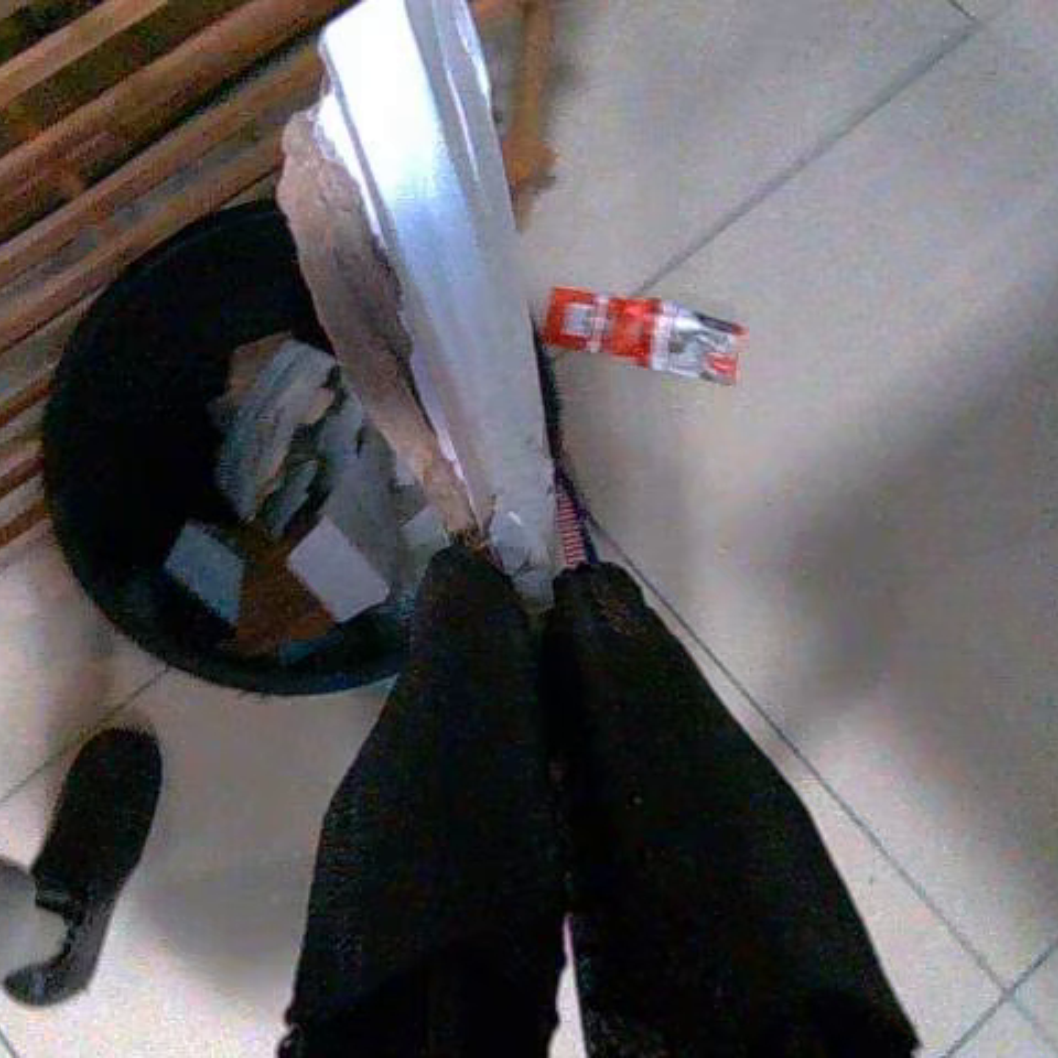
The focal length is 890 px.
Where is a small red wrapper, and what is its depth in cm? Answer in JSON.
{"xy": [642, 333], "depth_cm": 75.6}
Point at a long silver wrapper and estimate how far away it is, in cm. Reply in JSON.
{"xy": [424, 243], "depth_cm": 8.9}
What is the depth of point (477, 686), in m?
0.070
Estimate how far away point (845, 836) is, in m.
0.681
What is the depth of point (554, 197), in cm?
79.2
